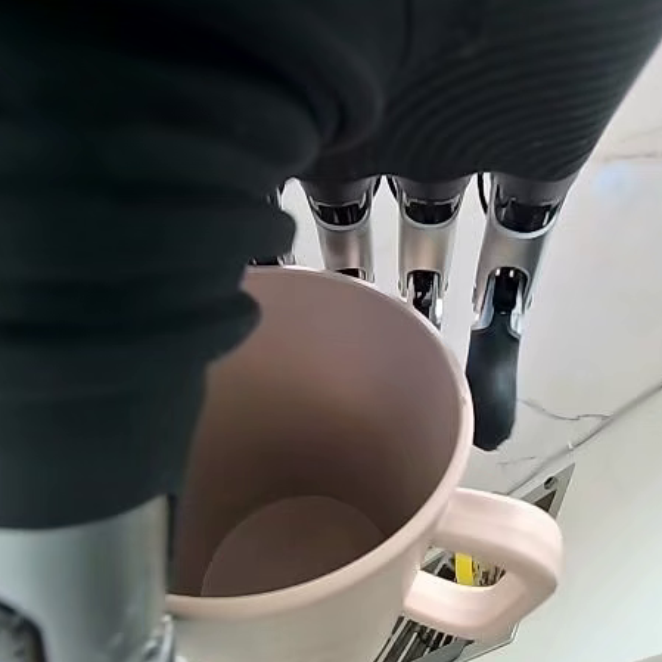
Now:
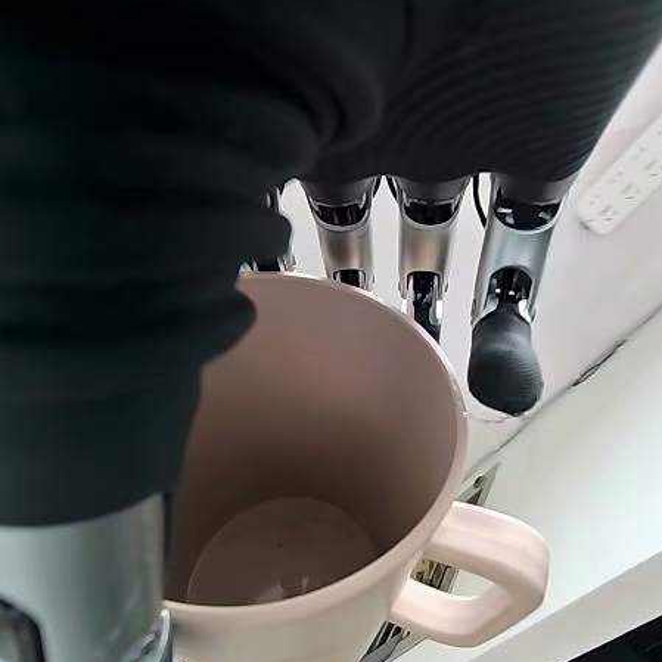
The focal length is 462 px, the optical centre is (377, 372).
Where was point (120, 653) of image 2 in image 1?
on the gripper
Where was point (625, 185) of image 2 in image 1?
out of view
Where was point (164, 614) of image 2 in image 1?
on the gripper
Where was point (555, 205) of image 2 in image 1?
on the gripper
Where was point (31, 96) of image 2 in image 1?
on the gripper
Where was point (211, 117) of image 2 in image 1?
on the gripper
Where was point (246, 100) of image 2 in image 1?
on the gripper
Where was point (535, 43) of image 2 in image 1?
on the gripper
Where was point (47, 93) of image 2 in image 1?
on the gripper
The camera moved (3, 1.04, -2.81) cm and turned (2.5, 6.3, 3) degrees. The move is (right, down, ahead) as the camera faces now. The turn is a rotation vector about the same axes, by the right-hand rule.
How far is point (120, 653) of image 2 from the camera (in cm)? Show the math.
Match in image 1: it moves with the camera, so can't triangulate
Estimated depth ≈ 7.0 cm
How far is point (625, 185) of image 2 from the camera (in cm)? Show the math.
Match in image 1: out of view, so can't triangulate
Estimated depth ≈ 68.3 cm
